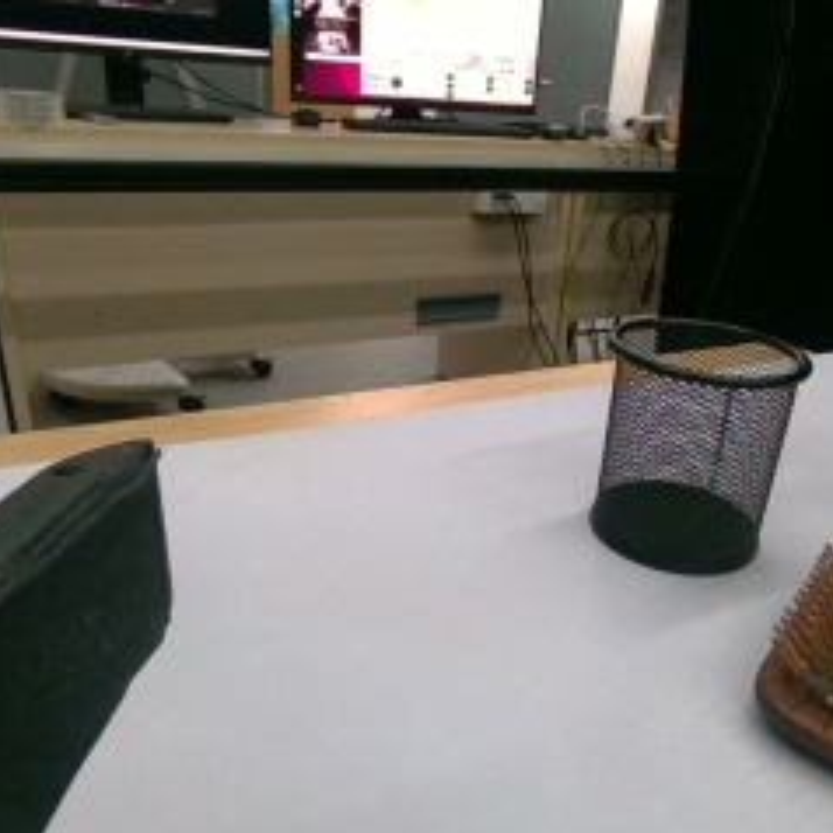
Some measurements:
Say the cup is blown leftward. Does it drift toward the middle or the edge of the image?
the middle
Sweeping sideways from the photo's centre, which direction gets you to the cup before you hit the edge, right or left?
right
